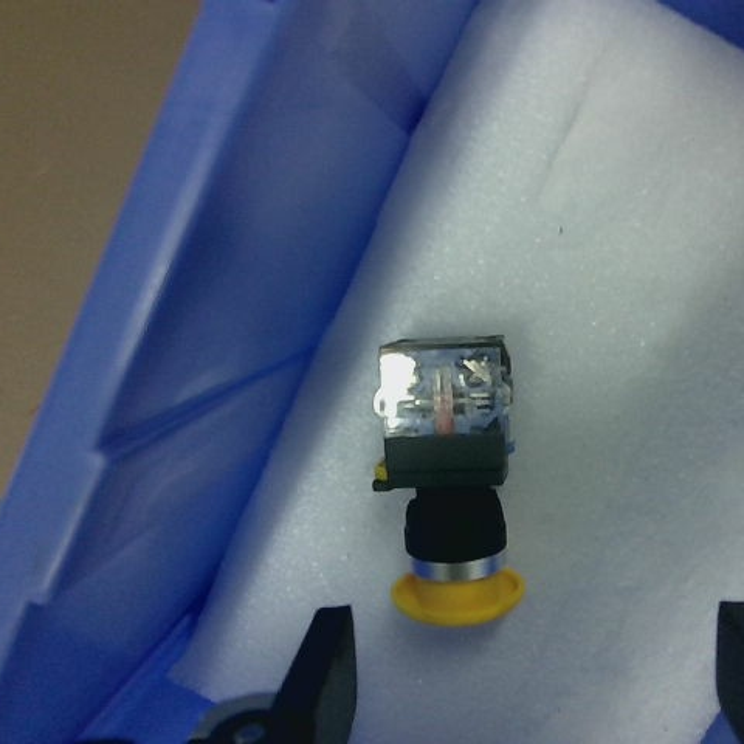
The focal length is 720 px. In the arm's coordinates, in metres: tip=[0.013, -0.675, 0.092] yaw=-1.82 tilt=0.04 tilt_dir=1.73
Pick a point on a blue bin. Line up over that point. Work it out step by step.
Blue bin: pixel (296, 101)
Where the gripper would land: (524, 528)
Offset right in the picture ≈ -0.040 m
Offset up in the picture ≈ 0.111 m
Picture right, in the arm's axes = (cos(yaw), sin(yaw)) = (cos(-1.82), sin(-1.82)) = (-0.247, -0.969)
Picture up, in the arm's axes = (-sin(yaw), cos(yaw)) = (0.969, -0.247)
Move = offset right * picture right + offset up * picture up = -0.040 * (-0.247, -0.969) + 0.111 * (0.969, -0.247) = (0.117, 0.011) m
New position = tip + move = (0.013, -0.675) + (0.117, 0.011) = (0.130, -0.664) m
Distance to move = sqrt(0.117^2 + 0.011^2) = 0.118 m
Lined up already (within 0.02 m)? 0.118 >= 0.02, so no
